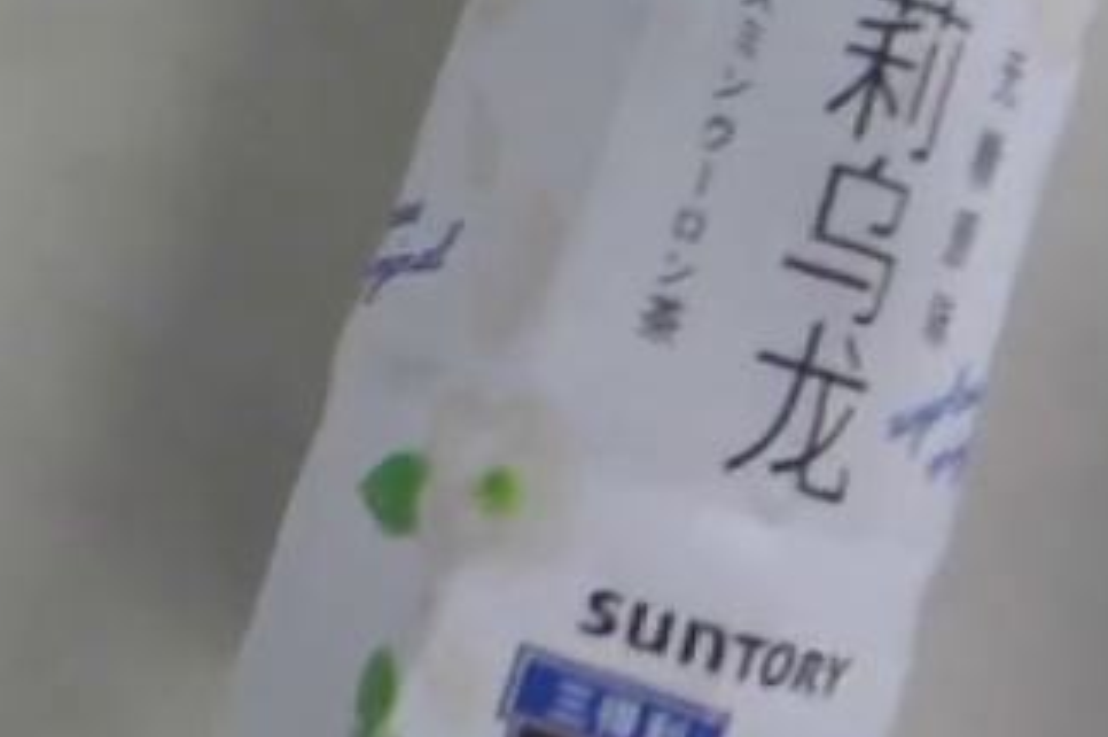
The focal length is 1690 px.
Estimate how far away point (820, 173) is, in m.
0.153
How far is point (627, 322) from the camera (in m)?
0.151
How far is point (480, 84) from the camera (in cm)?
16.0
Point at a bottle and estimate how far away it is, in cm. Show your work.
Location: (583, 642)
Edge pixels: (405, 189), (984, 378)
Span in the image = √((984 - 405)² + (378 - 189)²) = 609 px
Actual span ≈ 5.8 cm
Depth = focal length × actual span / span in the image = 1690 × 5.8 / 609 = 16.1 cm
